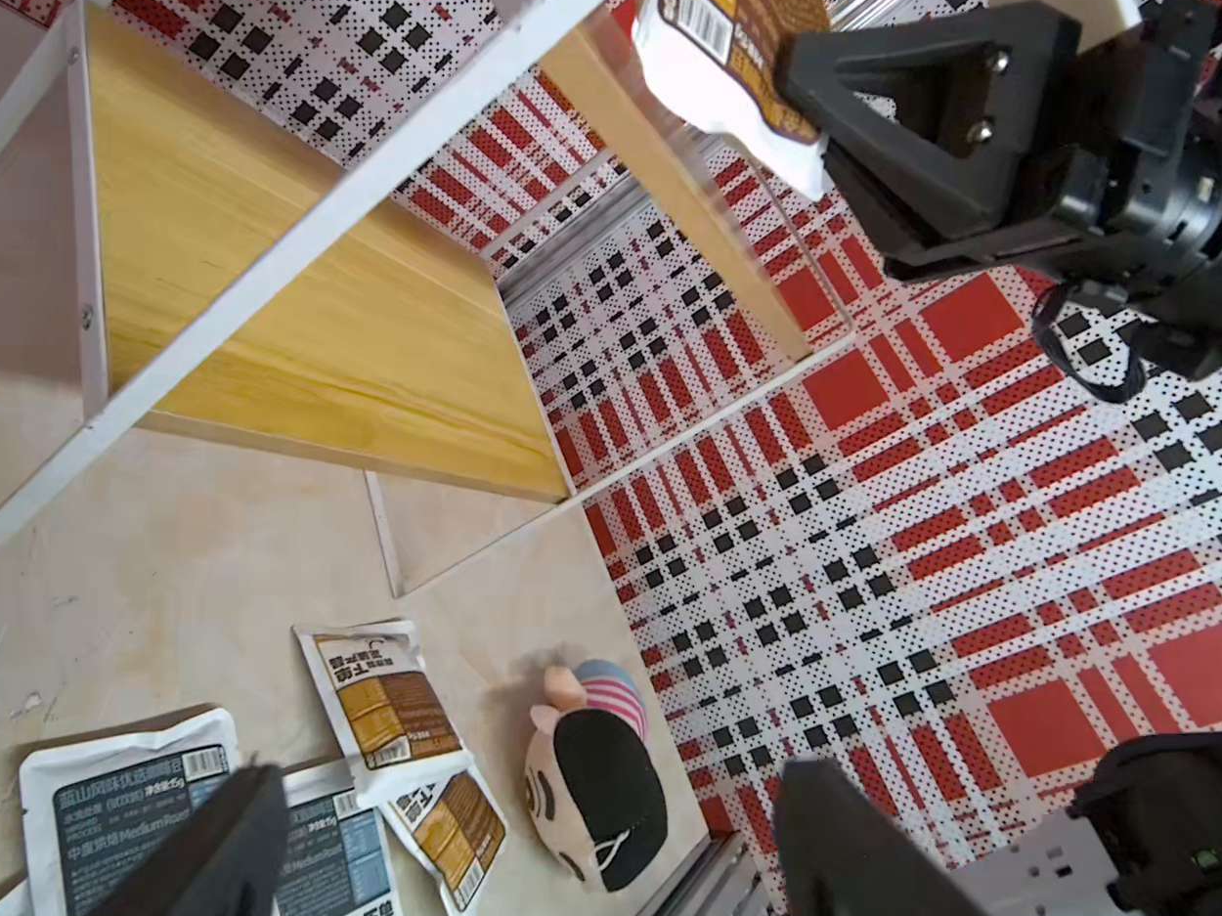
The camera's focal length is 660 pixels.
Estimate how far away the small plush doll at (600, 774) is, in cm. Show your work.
Real size ≈ 9.3 cm
Opposite edges: (526, 791), (651, 764)
Apparent size = sqrt((651 - 526)^2 + (791 - 764)^2) = 128 px
Distance = focal length * real size / apparent size = 660 * 9.3 / 128 = 48.0 cm
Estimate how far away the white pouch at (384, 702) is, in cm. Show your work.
Real size ≈ 10.5 cm
Opposite edges: (356, 626), (417, 787)
Apparent size = sqrt((417 - 356)^2 + (787 - 626)^2) = 172 px
Distance = focal length * real size / apparent size = 660 * 10.5 / 172 = 40.3 cm
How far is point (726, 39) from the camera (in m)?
0.198
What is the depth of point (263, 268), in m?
0.179
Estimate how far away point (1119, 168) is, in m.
0.189
